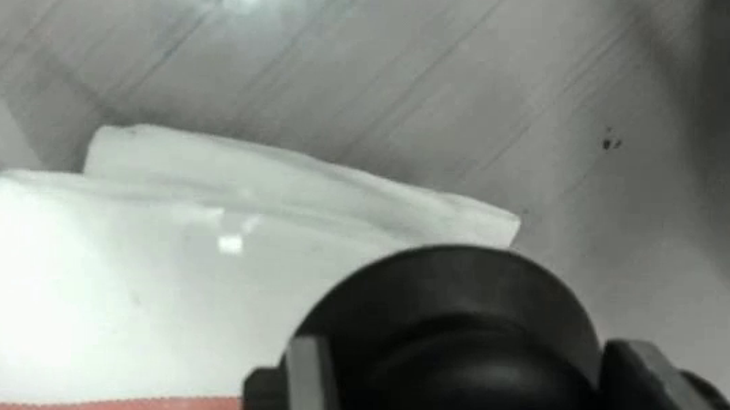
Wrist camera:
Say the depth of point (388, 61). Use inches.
Approx. 12.4 inches
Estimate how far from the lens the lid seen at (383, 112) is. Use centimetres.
Approx. 32.0 centimetres
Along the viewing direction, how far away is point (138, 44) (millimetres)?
Approx. 286 millimetres
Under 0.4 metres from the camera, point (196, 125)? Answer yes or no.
Yes
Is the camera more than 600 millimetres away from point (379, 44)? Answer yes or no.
No
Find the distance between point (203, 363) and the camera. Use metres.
Approx. 0.321 metres
